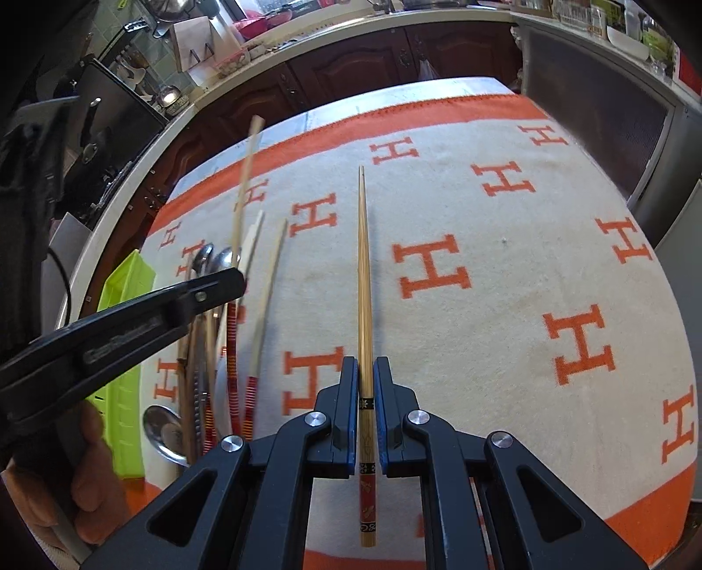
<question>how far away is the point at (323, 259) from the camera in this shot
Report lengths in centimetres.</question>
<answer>approx. 21.3 centimetres</answer>
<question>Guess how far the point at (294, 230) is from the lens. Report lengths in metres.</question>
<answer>approx. 0.240 metres</answer>
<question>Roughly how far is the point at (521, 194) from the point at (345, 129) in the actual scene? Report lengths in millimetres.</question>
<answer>approx. 239 millimetres</answer>
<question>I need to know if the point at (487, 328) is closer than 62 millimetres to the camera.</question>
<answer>no</answer>
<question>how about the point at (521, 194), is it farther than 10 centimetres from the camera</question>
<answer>yes</answer>
